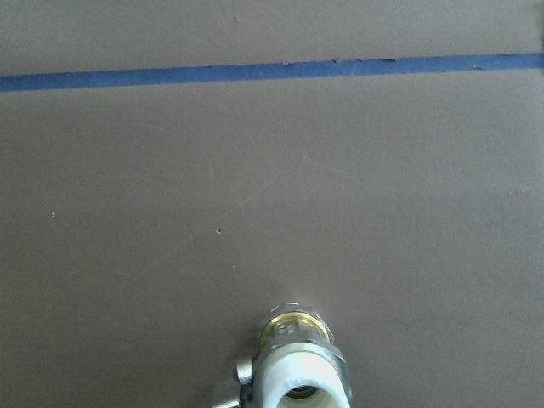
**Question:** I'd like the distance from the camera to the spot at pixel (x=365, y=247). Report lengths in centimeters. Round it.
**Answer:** 24

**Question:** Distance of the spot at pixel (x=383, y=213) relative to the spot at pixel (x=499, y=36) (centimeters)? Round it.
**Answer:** 13

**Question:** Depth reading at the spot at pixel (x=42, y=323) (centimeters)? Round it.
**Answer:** 24

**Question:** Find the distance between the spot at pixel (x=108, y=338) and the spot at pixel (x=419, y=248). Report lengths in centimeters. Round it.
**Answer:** 20

